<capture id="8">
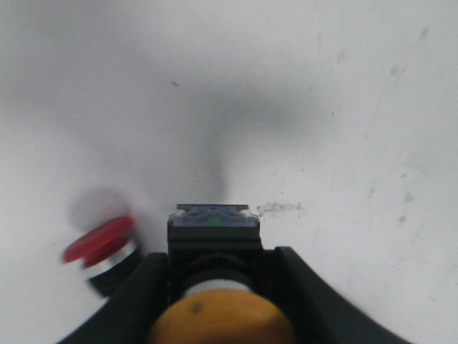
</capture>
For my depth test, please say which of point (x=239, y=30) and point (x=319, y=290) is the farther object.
Point (x=239, y=30)
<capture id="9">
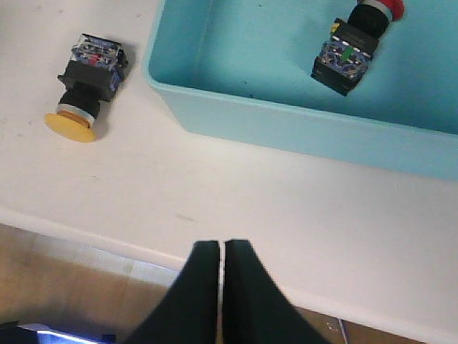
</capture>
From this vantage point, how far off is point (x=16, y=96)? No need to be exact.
Roughly 0.37 m
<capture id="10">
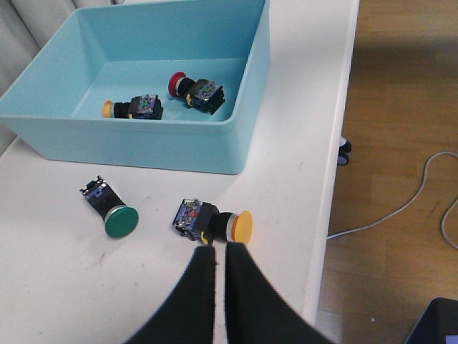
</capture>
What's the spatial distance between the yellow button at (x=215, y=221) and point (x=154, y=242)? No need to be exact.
Roughly 0.09 m
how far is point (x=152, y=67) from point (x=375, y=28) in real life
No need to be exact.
Roughly 1.41 m
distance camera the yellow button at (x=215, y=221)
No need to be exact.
Roughly 0.33 m
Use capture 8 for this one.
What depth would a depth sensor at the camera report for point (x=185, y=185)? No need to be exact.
Roughly 0.19 m
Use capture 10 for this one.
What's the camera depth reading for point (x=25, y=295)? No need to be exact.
Roughly 0.38 m
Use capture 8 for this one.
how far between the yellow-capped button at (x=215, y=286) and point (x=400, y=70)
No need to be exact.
Roughly 0.14 m
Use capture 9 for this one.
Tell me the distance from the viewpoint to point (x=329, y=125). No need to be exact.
Roughly 0.27 m
